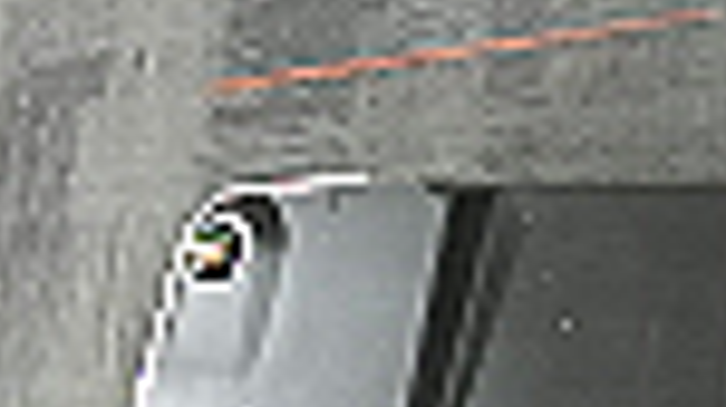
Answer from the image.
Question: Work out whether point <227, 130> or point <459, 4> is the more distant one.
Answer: point <227, 130>

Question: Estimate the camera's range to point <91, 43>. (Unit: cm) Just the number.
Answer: 123.7

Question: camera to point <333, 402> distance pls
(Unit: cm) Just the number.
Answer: 53.1

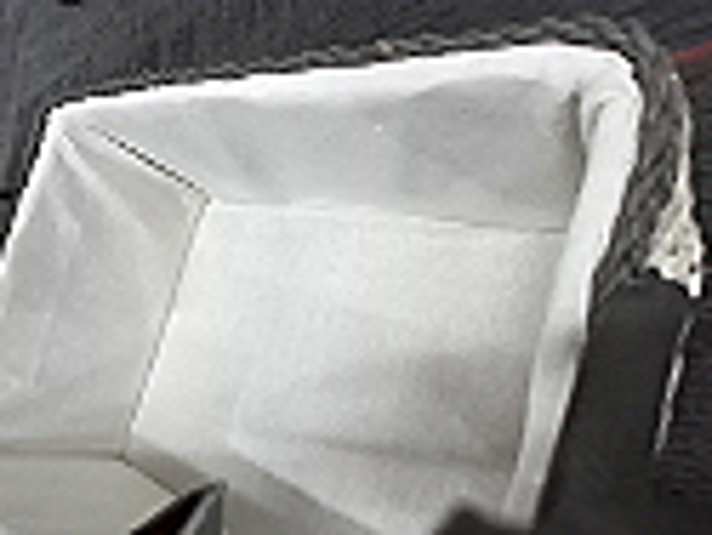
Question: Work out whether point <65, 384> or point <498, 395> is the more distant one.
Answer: point <65, 384>

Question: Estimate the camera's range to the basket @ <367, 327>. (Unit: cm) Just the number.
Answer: 33.5

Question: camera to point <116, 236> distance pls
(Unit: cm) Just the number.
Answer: 36.6

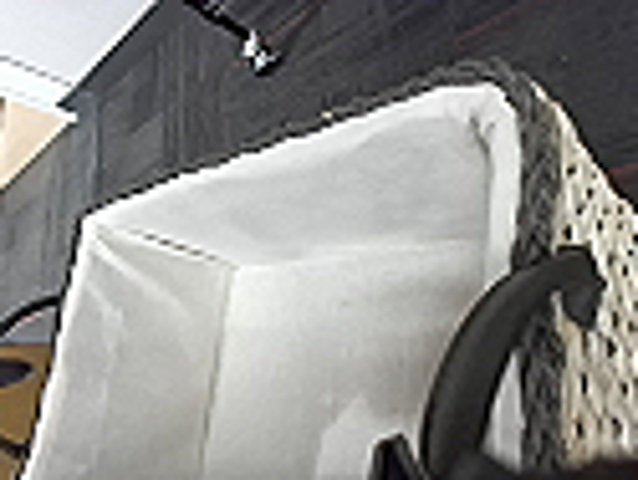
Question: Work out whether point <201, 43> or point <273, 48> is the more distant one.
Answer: point <201, 43>

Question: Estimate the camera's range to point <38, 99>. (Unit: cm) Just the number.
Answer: 184.3

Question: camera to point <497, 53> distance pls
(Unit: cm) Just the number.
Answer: 73.0

